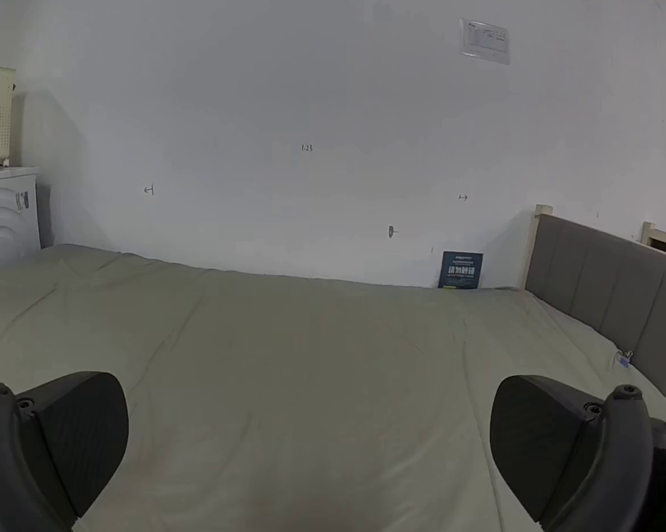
point (x=333, y=79) camera range (m)	1.03
3D distance between point (x=375, y=154) and point (x=333, y=79) (m)	0.32
point (x=416, y=84) → point (x=24, y=201) length (m)	1.70
point (x=146, y=119) depth (m)	1.05
farther of point (x=190, y=336) and point (x=123, y=60)	point (x=123, y=60)
